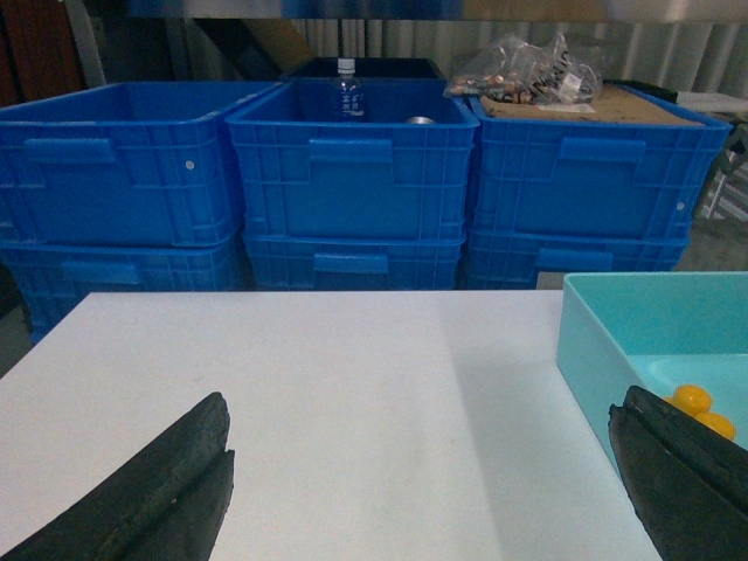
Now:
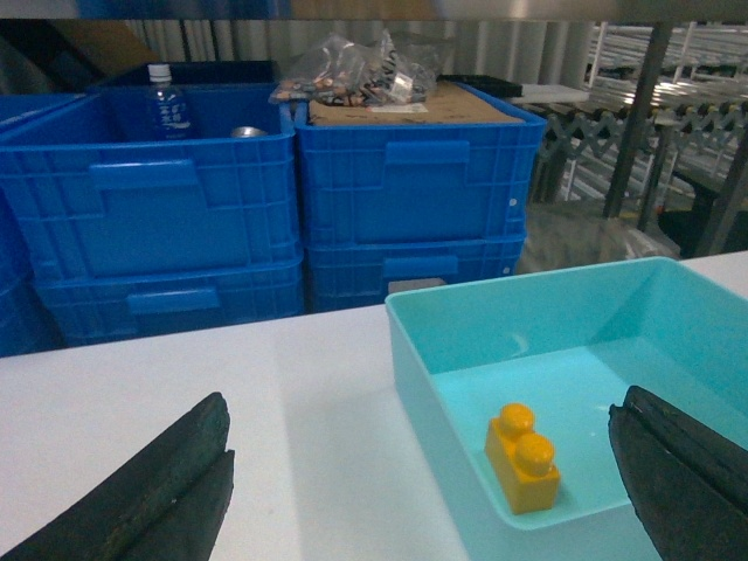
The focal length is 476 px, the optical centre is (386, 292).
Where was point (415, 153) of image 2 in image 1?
[589, 149]
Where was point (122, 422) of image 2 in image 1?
[317, 355]
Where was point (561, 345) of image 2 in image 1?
[726, 348]
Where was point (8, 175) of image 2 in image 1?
[246, 144]
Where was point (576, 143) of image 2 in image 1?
[731, 157]
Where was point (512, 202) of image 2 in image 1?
[679, 206]
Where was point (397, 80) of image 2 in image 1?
[566, 80]
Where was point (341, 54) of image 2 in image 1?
[516, 53]
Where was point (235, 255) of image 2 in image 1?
[409, 229]
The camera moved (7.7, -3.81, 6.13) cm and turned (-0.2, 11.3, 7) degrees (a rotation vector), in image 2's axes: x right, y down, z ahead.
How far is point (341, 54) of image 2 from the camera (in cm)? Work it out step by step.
Same point in image 1: (516, 53)
Lens distortion: small
Without the rotation = (516, 53) rotated by (0.2, -11.3, -7) degrees = (390, 49)
Parallax in x = 390 − 341 = 49 px
Pixels from centre = 390 − 386 = 4 px
Depth = (focal length × move right − pixels from centre × move ahead) ÷ parallax = (476 × 7.7 − 4 × 6.13) ÷ 49 = (3665.2 − 24.52) ÷ 49 = 3640.68 ÷ 49 = 74.3 cm
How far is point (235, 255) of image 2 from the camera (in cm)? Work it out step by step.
Same point in image 1: (409, 229)
Lens distortion: small
Without the rotation = (409, 229) rotated by (0.2, -11.3, -7) degrees = (307, 230)
Parallax in x = 307 − 235 = 72 px
Pixels from centre = 307 − 386 = -79 px
Depth = (focal length × move right − pixels from centre × move ahead) ÷ parallax = (476 × 7.7 − (-79) × 6.13) ÷ 72 = (3665.2 − (-484.27)) ÷ 72 = 4149.47 ÷ 72 = 57.6 cm
